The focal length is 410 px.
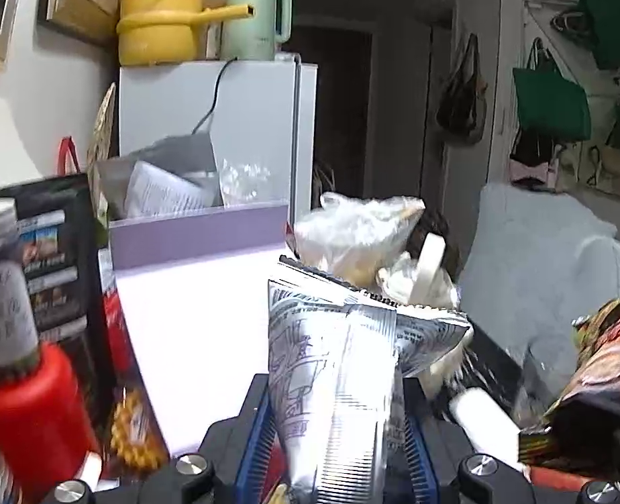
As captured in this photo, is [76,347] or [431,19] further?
[431,19]

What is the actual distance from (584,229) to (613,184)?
5.857 feet

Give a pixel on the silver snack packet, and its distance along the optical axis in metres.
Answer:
(340, 382), 0.086 metres

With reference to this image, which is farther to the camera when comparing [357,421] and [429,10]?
[429,10]

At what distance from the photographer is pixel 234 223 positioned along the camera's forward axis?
48.9 centimetres

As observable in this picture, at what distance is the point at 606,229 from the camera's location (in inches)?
26.55

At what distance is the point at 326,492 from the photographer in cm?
6.5

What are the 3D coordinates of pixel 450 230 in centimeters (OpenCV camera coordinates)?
(88.8, -14.4, 250.9)

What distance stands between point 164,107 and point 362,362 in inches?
39.77

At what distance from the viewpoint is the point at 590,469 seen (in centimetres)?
9.1

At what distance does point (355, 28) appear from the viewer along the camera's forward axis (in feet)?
11.643

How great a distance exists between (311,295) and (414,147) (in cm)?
335.6

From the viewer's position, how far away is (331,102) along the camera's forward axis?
12.355ft

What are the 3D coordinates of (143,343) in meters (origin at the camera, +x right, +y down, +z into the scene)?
(-0.162, 0.086, 0.371)

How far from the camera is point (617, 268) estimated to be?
49.8 cm

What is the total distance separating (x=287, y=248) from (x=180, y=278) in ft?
0.488

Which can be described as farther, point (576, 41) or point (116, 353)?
point (576, 41)

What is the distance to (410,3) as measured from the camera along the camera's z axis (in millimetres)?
2782

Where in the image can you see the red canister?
(25,422)
